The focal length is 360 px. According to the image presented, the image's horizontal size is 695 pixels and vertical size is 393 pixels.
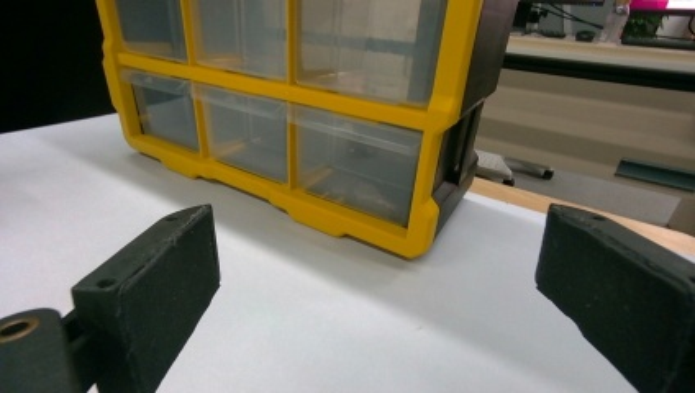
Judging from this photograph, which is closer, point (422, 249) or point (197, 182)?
point (422, 249)

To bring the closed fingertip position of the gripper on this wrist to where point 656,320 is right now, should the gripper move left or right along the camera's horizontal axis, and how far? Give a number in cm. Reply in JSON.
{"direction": "right", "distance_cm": 4.7}

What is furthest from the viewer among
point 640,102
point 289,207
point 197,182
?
point 640,102

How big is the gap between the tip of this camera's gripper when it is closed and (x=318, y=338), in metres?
0.132

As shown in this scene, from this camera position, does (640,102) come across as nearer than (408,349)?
No

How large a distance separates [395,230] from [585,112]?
3.933 ft

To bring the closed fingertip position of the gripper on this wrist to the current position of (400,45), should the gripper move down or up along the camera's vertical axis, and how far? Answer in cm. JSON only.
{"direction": "up", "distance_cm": 10.5}

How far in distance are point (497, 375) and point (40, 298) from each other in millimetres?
287

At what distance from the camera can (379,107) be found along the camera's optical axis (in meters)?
0.248

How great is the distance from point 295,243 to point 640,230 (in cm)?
38.4

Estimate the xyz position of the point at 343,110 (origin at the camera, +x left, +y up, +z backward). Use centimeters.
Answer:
(0.2, 6.3, -26.3)

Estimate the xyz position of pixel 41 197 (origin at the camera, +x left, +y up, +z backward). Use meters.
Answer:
(0.295, -0.001, -0.341)

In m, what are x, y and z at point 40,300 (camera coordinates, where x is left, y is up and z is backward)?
(0.197, -0.067, -0.227)

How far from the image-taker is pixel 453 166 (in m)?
0.306

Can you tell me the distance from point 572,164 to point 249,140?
50.36 inches

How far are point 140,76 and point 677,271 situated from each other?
0.446 m

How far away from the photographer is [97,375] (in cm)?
6.1

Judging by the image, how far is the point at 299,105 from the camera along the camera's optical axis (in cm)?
28.2

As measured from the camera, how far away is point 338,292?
25.0 centimetres

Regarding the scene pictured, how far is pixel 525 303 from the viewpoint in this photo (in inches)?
9.86

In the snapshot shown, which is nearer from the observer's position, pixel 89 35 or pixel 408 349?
pixel 408 349

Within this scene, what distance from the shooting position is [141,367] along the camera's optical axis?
6.4cm

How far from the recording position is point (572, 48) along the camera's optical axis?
0.937 metres

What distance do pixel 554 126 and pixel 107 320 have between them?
1425 millimetres

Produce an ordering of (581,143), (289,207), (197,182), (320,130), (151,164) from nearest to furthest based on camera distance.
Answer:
(320,130) < (289,207) < (197,182) < (151,164) < (581,143)

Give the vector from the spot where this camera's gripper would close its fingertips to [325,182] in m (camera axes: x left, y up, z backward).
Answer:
(0.027, 0.019, -0.200)

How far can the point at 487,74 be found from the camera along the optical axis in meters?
0.270
